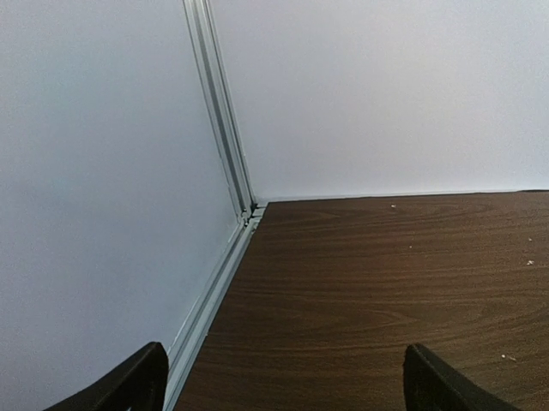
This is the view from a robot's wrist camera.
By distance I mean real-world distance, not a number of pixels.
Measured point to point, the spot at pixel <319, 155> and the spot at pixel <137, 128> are 28.5 centimeters apart.
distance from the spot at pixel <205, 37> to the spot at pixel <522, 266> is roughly 53.0 centimeters
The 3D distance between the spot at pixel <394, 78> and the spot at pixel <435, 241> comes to 24.0 centimeters.
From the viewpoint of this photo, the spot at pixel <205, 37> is 37.6 centimeters away.
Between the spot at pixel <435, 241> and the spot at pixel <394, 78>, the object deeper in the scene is the spot at pixel <394, 78>.
